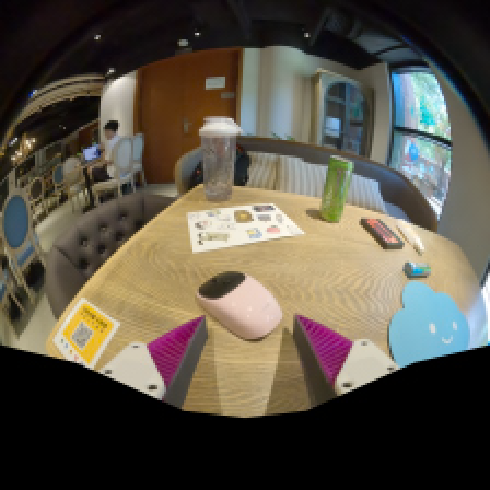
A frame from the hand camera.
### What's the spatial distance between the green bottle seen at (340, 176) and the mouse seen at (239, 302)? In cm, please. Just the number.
34.0

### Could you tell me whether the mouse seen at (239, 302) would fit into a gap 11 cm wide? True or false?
True.

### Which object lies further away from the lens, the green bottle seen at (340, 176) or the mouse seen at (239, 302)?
green bottle

